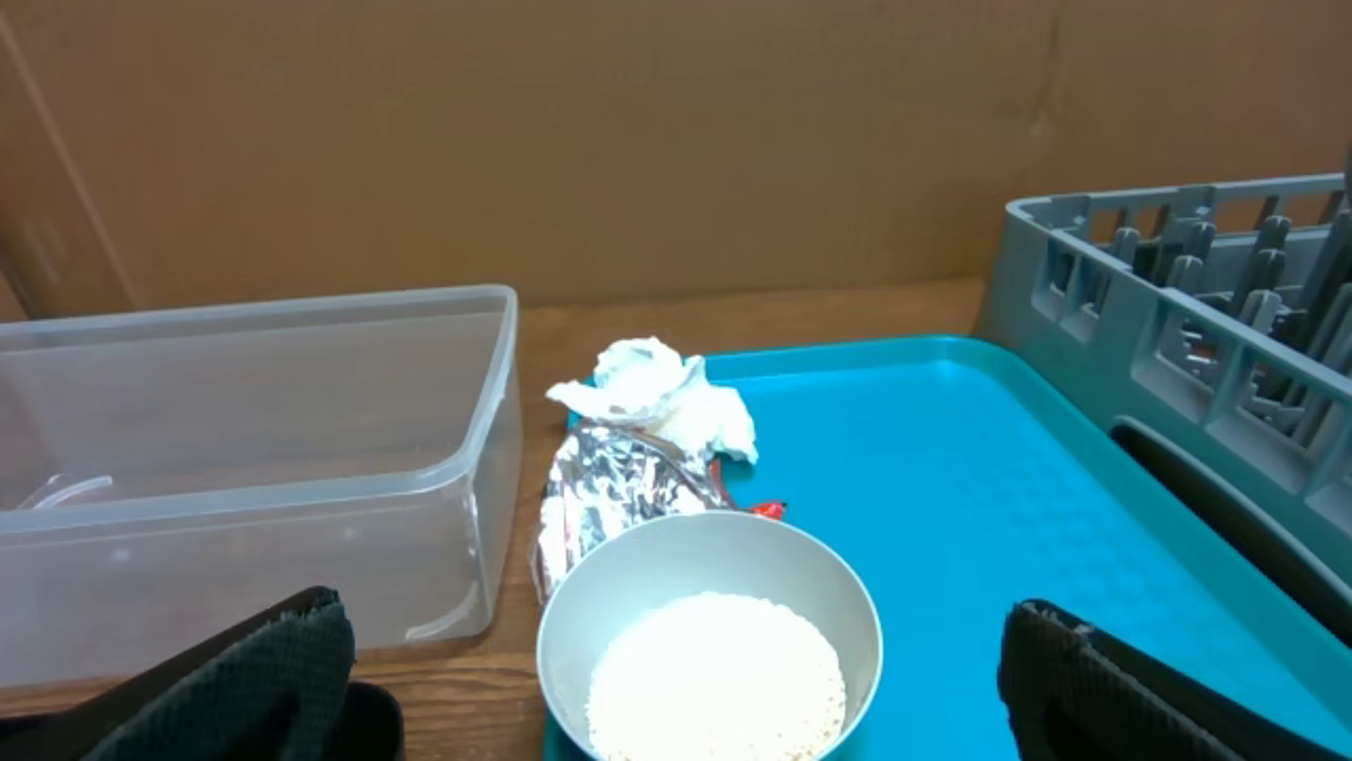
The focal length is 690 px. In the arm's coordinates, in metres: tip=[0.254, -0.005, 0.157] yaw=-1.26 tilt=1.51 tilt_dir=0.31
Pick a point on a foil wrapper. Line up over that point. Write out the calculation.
Foil wrapper: at (626, 478)
Spot straight below the gripper: below the image
Offset right in the image ≈ -0.029 m
Offset up in the image ≈ 0.194 m
Image right, in the arm's axes = (cos(yaw), sin(yaw)) = (cos(-1.26), sin(-1.26)) = (0.306, -0.952)
Image up, in the arm's axes = (-sin(yaw), cos(yaw)) = (0.952, 0.306)
Move = offset right * image right + offset up * image up = -0.029 * (0.306, -0.952) + 0.194 * (0.952, 0.306) = (0.176, 0.087) m
Target = tip + move = (0.254, -0.005) + (0.176, 0.087) = (0.430, 0.082) m
Length of the move = sqrt(0.176^2 + 0.087^2) = 0.196 m
Lined up to begin with (within 0.02 m)? 0.196 >= 0.02, so no
